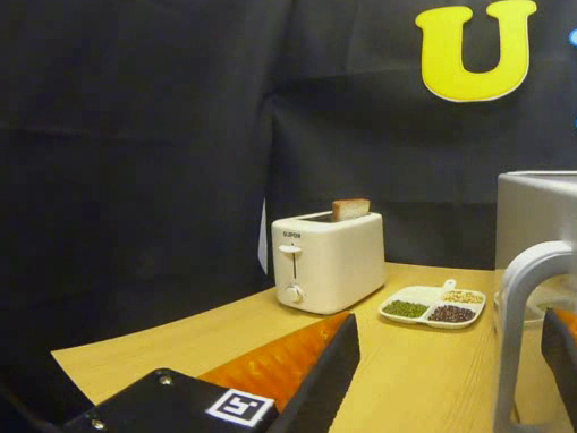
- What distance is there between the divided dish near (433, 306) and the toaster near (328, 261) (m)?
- about 0.181 metres
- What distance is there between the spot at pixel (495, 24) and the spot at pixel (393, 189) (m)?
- about 0.544 metres
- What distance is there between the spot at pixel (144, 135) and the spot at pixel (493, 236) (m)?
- about 0.840 metres
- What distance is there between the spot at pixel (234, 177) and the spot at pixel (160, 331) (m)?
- about 0.560 metres
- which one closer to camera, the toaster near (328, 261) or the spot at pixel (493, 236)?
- the toaster near (328, 261)
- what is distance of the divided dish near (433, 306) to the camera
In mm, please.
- about 531 millimetres
